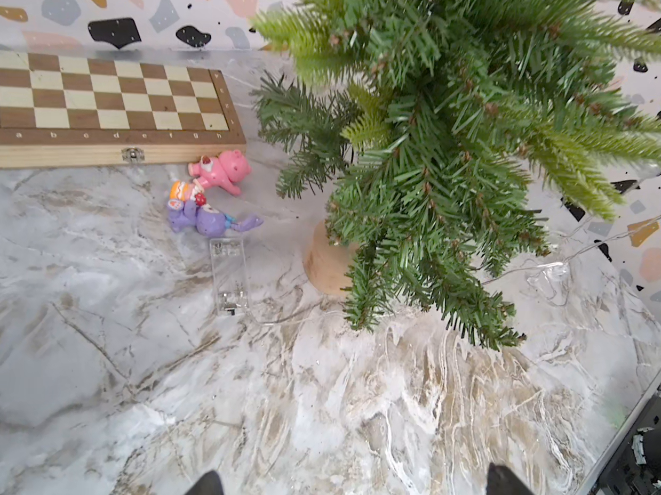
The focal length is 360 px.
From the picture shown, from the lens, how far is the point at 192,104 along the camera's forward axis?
0.455m

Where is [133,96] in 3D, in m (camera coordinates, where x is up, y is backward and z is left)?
(0.153, -0.434, 0.215)

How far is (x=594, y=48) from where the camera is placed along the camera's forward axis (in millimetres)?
170

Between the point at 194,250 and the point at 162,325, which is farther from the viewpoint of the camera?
the point at 194,250

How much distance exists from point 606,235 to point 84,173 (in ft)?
2.789

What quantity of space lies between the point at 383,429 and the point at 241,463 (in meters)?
0.139

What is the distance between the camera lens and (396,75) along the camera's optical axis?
0.577ft

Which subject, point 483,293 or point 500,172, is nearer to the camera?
point 500,172

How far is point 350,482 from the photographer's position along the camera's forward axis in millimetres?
314

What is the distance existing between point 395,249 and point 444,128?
78 millimetres

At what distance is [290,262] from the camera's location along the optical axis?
0.420 meters

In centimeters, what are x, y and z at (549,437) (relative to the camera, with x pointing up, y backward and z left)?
(-21.7, -39.8, -26.7)

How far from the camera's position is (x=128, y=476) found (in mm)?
276

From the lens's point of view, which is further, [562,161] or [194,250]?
[194,250]

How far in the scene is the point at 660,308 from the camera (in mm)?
630

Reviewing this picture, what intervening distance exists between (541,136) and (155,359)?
34.6 cm

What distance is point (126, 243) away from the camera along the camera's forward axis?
37.4cm

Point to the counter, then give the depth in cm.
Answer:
(74,393), 29.6 cm
